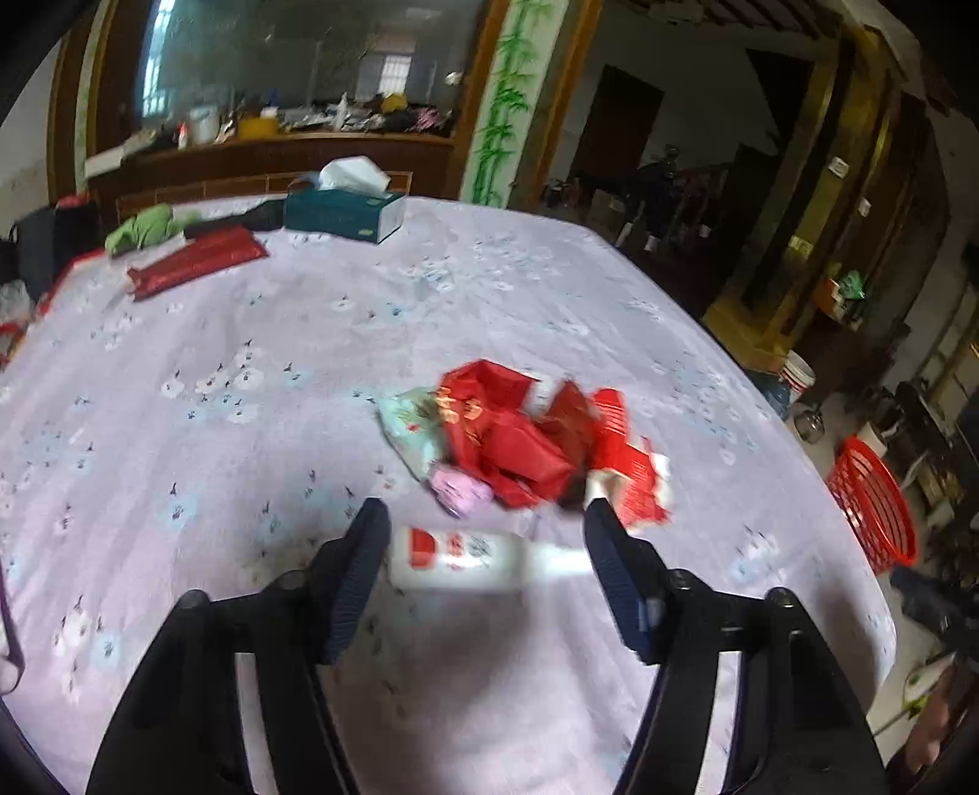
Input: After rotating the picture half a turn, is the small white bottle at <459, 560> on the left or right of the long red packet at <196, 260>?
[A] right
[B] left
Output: B
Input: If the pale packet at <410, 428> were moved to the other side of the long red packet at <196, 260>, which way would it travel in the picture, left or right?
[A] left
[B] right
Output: A
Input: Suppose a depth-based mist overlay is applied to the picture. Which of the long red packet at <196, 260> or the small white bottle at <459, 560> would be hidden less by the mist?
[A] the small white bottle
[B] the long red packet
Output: A
